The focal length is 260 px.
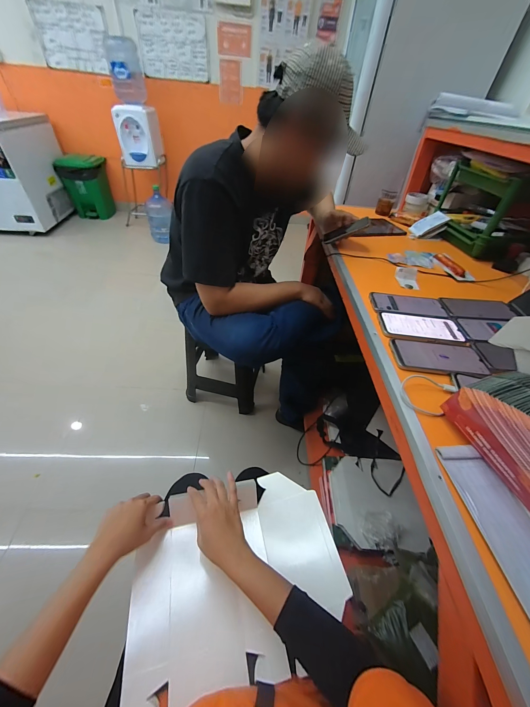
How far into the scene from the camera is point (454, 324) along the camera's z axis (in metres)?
0.579

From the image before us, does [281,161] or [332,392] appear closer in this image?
[281,161]

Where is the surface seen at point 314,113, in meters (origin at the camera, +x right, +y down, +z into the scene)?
(0.116, -0.566, 0.623)

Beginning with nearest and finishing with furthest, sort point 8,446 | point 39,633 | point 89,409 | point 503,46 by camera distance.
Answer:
point 39,633 < point 503,46 < point 8,446 < point 89,409

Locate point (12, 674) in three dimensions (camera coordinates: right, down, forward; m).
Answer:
(-0.280, 0.356, 0.293)

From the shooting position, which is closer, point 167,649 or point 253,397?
point 167,649

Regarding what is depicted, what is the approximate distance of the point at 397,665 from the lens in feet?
1.797

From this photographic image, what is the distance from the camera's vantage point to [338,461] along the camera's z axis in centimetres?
98.8

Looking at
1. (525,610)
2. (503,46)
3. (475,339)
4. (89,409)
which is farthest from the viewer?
(89,409)

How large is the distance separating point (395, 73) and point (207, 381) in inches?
55.95

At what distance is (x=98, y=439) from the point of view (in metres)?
2.019

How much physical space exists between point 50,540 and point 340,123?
1687mm

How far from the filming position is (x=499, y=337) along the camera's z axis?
404 mm

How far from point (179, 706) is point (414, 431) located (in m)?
0.488

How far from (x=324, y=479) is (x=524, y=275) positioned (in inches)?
35.10

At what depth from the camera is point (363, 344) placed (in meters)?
0.569

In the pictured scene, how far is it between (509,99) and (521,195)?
1.207ft

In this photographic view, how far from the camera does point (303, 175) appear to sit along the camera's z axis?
2.606ft

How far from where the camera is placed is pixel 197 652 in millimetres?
391

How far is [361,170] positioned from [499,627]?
145.5 cm

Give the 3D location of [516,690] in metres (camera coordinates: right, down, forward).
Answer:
(0.216, 0.290, 0.227)

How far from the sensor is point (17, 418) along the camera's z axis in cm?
164.7

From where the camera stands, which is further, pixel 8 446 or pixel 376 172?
pixel 8 446
